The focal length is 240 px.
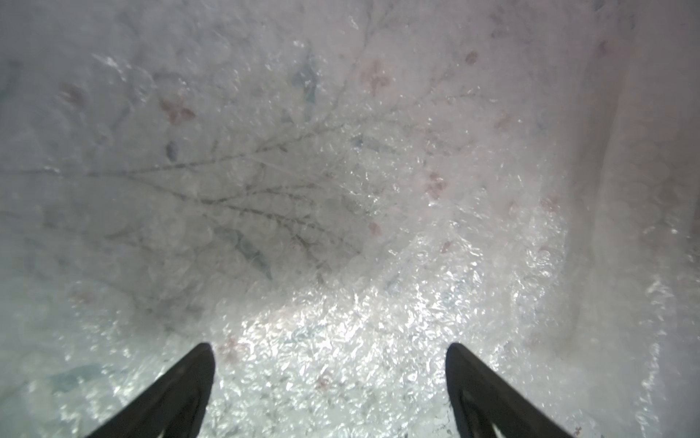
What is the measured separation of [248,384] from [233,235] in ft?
0.23

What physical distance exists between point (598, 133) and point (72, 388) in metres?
0.31

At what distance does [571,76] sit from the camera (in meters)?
0.14

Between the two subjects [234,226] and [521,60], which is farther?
[521,60]

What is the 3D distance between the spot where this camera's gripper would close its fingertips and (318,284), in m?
0.04

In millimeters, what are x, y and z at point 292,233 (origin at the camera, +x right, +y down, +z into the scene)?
(-21, 7, 116)

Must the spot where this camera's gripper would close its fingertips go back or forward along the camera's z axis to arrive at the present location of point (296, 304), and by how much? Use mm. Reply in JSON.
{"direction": "forward", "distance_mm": 27}

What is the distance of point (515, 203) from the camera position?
149 millimetres

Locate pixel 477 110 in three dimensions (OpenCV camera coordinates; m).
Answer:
(0.077, -0.054, 0.132)

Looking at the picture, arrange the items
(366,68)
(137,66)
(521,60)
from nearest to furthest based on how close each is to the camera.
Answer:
(137,66), (366,68), (521,60)

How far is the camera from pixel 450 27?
12.1 centimetres

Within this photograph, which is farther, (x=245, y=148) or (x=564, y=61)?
(x=564, y=61)

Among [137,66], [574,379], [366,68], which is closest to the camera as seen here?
[137,66]

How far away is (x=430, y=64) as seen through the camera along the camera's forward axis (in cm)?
12.1

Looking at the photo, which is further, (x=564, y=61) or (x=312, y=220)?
(x=564, y=61)

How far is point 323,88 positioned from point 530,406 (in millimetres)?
125

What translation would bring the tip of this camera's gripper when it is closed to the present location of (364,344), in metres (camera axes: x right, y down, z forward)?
(0.015, 0.016, 0.042)

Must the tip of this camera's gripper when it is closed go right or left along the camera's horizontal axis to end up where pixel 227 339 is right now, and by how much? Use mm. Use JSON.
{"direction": "left", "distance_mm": 51}

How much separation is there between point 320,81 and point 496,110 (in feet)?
0.33

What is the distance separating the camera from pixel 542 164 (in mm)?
150

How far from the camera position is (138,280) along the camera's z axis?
0.333 feet

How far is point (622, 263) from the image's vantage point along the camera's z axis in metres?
0.18

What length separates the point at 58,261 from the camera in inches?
3.67

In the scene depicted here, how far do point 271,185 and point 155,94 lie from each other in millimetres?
53

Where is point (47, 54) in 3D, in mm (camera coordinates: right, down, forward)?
(-99, -52, 83)

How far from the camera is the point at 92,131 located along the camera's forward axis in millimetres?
90

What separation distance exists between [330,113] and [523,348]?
197mm
